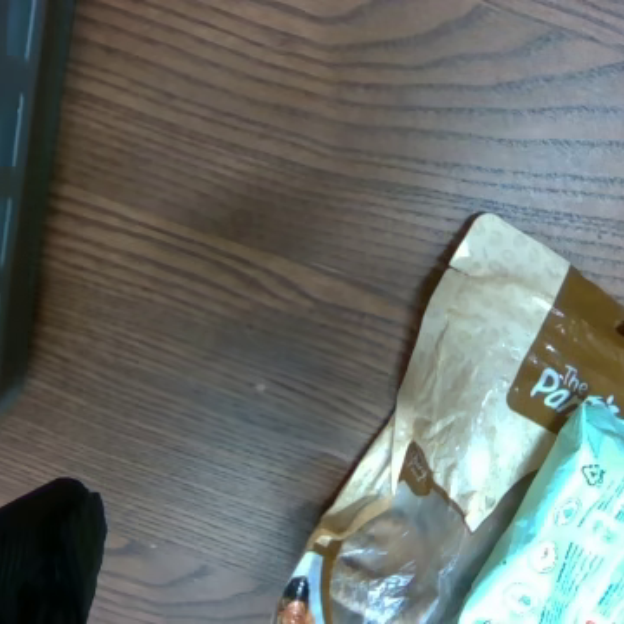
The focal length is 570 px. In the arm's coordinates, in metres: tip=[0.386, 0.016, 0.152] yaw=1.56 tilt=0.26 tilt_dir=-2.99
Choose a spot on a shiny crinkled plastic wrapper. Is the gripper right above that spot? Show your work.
Shiny crinkled plastic wrapper: pixel (531, 347)
Spot straight below the gripper: (376, 320)
Gap right in the picture ≈ 0.061 m
Gap up in the picture ≈ -0.004 m
Picture right, in the arm's axes = (cos(yaw), sin(yaw)) = (cos(1.56), sin(1.56)) = (0.011, 1.000)
Picture up, in the arm's axes = (-sin(yaw), cos(yaw)) = (-1.000, 0.011)
Move = gap right · picture right + gap up · picture up = 0.061 · (0.011, 1.000) + (-0.004) · (-1.000, 0.011) = (0.005, 0.061) m
Goal = tip + move = (0.386, 0.016) + (0.005, 0.061) = (0.391, 0.077) m
Length of the move = √(0.005² + 0.061²) = 0.061 m
Lined up (within 0.02 m)? 0.061 ≥ 0.02, so no
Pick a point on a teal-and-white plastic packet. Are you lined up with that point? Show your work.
Teal-and-white plastic packet: pixel (559, 572)
Spot straight below the gripper: (376, 320)
Gap right in the picture ≈ 0.072 m
Gap up in the picture ≈ -0.087 m
Picture right, in the arm's axes = (cos(yaw), sin(yaw)) = (cos(1.56), sin(1.56)) = (0.011, 1.000)
Picture up, in the arm's axes = (-sin(yaw), cos(yaw)) = (-1.000, 0.011)
Move = gap right · picture right + gap up · picture up = 0.072 · (0.011, 1.000) + (-0.087) · (-1.000, 0.011) = (0.088, 0.071) m
Goal = tip + move = (0.386, 0.016) + (0.088, 0.071) = (0.474, 0.087) m
Length of the move = √(0.088² + 0.071²) = 0.113 m
Lined up (within 0.02 m)? 0.113 ≥ 0.02, so no
